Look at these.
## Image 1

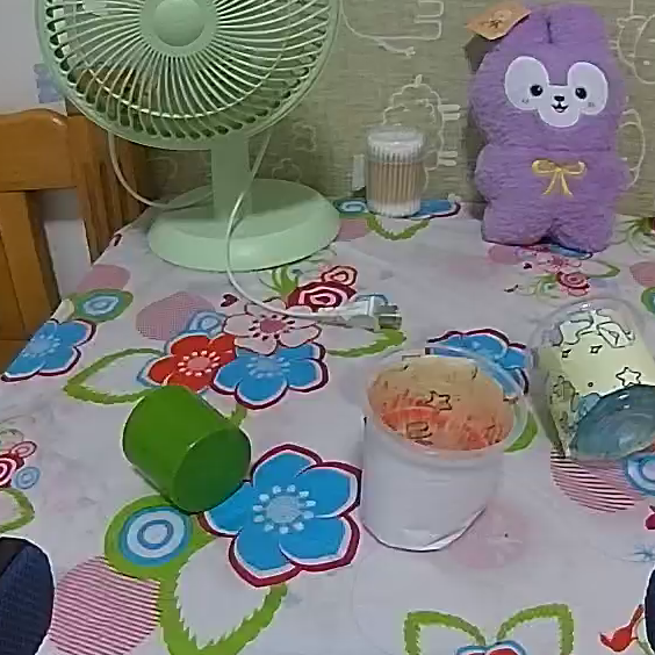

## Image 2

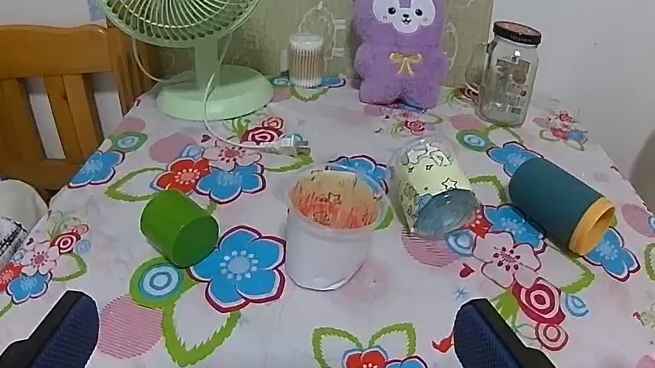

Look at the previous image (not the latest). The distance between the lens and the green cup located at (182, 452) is 33.1 cm.
